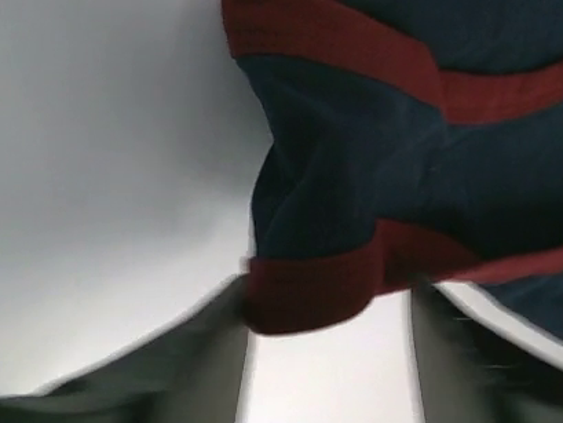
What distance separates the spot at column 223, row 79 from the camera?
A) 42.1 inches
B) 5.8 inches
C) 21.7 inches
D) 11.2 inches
B) 5.8 inches
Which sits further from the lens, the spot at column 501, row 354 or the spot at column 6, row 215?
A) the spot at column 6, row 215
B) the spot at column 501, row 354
A) the spot at column 6, row 215
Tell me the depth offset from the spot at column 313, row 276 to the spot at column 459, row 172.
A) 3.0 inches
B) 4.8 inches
A) 3.0 inches
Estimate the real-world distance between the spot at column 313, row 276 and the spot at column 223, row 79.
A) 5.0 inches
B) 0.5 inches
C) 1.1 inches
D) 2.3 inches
D) 2.3 inches
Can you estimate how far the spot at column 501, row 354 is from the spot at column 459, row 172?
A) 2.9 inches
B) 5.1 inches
B) 5.1 inches
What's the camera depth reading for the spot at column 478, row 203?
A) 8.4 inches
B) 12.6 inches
A) 8.4 inches
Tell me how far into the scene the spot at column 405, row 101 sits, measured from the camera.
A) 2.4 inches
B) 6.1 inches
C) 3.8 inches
B) 6.1 inches
